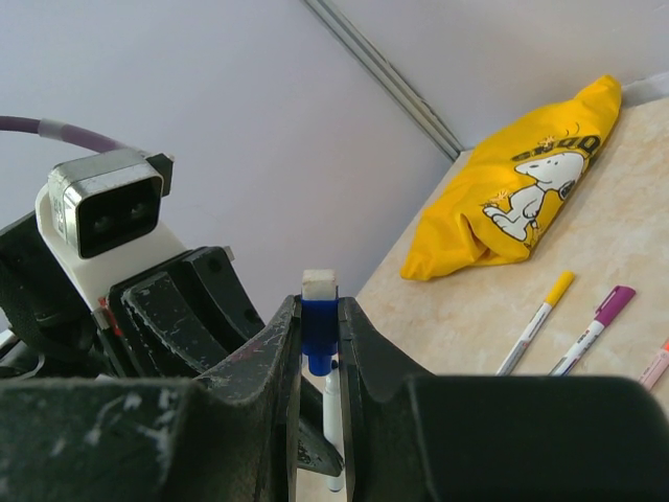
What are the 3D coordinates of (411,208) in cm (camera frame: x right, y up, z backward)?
(16.7, 9.9, -89.2)

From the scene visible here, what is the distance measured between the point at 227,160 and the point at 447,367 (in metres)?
0.531

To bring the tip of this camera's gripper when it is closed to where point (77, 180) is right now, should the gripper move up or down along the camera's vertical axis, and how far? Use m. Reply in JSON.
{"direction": "up", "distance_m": 0.051}

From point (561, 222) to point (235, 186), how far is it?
542 mm

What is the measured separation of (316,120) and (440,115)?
27.0 centimetres

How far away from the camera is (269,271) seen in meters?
0.792

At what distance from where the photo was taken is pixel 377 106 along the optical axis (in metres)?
0.858

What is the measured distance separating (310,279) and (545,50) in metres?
0.633

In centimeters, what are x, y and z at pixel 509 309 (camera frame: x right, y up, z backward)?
(19.9, -6.2, -46.3)

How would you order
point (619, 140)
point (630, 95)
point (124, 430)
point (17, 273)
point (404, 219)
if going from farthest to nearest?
point (404, 219) → point (630, 95) → point (619, 140) → point (17, 273) → point (124, 430)

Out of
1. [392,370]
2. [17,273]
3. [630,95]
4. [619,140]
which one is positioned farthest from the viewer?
[630,95]

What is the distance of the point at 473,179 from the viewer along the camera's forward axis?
24.11 inches

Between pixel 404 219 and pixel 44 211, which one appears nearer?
pixel 44 211

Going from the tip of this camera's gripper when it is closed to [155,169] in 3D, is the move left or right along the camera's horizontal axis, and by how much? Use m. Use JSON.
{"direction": "left", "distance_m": 0.080}

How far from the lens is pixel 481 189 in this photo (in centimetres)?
55.6

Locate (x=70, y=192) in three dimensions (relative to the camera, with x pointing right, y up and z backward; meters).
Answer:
(-0.108, 0.025, -0.166)

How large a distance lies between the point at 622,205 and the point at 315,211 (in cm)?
52.0

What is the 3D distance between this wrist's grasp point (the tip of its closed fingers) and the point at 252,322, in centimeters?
7.2

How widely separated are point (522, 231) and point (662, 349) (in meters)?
0.200

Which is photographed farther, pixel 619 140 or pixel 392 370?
pixel 619 140

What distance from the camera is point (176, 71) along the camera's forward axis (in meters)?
0.722

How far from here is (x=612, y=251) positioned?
406mm

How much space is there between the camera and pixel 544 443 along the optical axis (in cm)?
3.1

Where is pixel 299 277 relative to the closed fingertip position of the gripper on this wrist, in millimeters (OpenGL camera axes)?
(-65, -26, -664)

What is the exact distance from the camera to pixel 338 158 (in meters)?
0.832

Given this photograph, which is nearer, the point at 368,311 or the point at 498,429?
the point at 498,429

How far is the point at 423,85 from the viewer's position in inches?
32.57
